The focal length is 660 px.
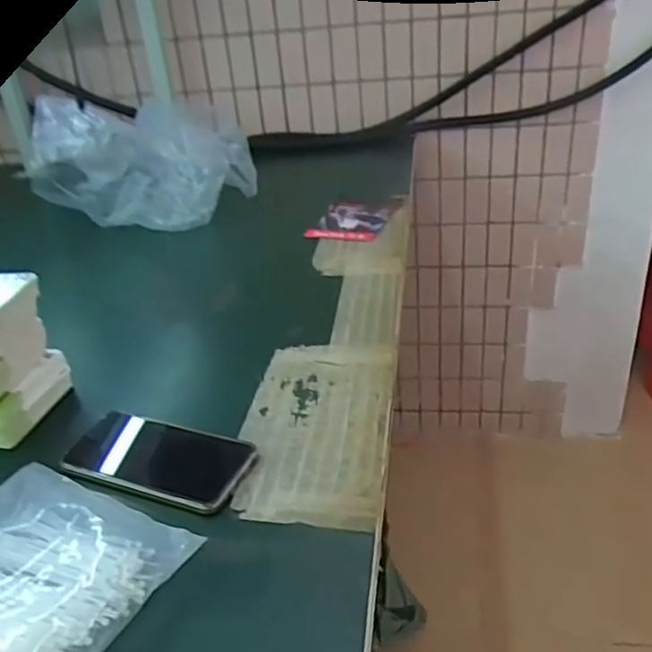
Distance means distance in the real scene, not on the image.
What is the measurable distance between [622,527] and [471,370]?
576 mm

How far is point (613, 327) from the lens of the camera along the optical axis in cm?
136.9

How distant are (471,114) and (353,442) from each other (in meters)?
0.769

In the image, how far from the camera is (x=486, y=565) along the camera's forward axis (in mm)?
1256

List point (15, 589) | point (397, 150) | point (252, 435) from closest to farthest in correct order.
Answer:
point (15, 589), point (252, 435), point (397, 150)

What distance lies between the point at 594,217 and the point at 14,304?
1052mm

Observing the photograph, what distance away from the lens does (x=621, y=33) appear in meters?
1.038

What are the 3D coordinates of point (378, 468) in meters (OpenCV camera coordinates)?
(0.042, 0.116, 0.535)

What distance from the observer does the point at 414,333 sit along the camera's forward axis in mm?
1427

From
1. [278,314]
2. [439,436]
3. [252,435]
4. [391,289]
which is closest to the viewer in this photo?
[252,435]

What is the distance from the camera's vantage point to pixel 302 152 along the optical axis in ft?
3.791

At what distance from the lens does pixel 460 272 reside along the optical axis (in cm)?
133.0

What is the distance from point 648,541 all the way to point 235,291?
1.190 m

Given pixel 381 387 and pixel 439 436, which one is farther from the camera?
pixel 439 436

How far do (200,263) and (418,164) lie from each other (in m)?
0.427

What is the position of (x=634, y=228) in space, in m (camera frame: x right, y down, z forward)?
(0.581, -0.183, 1.245)

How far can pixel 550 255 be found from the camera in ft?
4.279

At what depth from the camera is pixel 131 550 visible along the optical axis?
0.477 meters

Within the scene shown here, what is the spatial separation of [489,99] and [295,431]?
0.779m

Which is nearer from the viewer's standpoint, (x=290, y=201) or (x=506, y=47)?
(x=506, y=47)

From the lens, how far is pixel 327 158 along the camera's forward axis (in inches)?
45.87

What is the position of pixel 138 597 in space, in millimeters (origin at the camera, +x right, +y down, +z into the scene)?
(-129, 187, 455)

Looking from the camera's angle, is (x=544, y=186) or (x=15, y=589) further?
(x=544, y=186)
